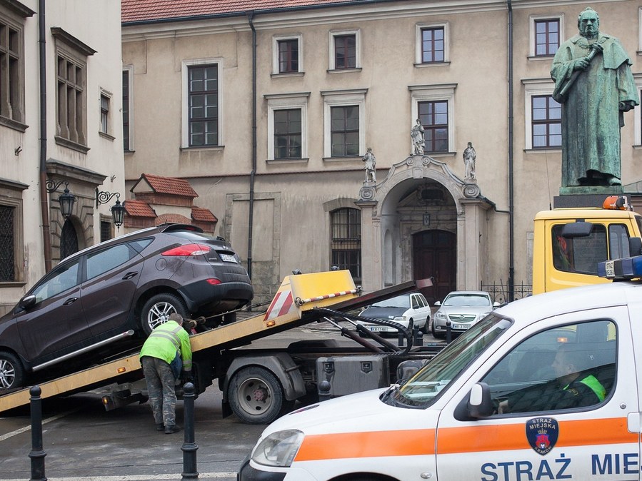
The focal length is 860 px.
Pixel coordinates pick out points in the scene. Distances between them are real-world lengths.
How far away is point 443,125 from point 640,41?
7.78 m

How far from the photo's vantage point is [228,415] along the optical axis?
35.8ft

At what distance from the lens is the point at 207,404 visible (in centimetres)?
1250

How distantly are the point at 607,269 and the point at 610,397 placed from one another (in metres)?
1.51

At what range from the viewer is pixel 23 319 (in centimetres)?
1168

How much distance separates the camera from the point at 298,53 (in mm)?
34593

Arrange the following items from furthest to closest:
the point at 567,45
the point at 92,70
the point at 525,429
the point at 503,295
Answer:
1. the point at 503,295
2. the point at 92,70
3. the point at 567,45
4. the point at 525,429

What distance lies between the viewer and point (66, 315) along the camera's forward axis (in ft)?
37.6

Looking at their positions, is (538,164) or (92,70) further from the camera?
(538,164)

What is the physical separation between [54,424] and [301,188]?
2356 centimetres

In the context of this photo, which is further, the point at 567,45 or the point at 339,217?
the point at 339,217

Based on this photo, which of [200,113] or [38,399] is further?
[200,113]

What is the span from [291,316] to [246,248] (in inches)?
980

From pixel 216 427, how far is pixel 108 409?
5.18 ft

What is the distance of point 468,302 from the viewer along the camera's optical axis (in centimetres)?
2410

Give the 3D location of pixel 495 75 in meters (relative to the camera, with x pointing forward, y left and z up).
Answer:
(32.02, -6.58, 6.24)

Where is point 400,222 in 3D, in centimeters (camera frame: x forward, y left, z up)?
(3317, -308, 71)

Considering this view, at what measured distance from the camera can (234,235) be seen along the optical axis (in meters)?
35.1

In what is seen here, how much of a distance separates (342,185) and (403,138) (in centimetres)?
301

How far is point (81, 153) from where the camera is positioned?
24.9 metres

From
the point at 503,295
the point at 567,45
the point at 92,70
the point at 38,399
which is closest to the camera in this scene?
the point at 38,399

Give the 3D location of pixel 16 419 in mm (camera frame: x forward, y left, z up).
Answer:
(11567, 4037, -2382)

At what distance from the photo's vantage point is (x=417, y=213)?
33.0 m
